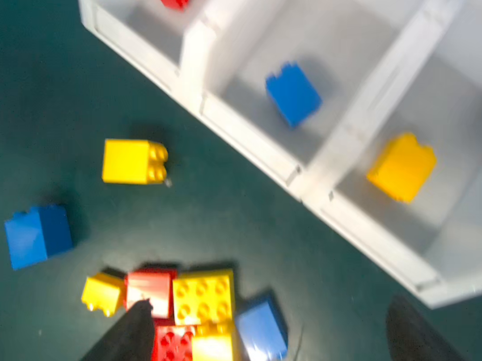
Sighting down the gripper, is the blue lego located at <292, 92> within 2 centimeters of that line? Answer yes or no.
=> no
how far left-right is the square yellow brick located at <203, 291> relative to the hand
=> Roughly 5.0 centimeters left.
What's the approach-axis offset to the blue lego located at <292, 92> from the fingertips?
=> Close to 18.5 centimeters.
